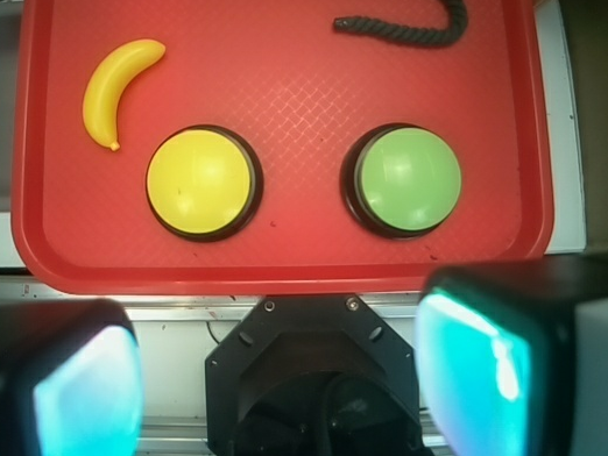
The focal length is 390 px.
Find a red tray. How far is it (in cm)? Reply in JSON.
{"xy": [276, 18], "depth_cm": 30.3}
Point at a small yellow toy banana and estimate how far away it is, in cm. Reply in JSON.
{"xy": [118, 88], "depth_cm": 28.3}
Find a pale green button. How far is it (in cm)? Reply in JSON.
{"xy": [407, 179], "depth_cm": 26.3}
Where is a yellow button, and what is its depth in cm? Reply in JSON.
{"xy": [203, 182], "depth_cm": 26.1}
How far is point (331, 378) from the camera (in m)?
0.202
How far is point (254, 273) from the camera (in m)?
0.281
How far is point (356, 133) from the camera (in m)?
0.296
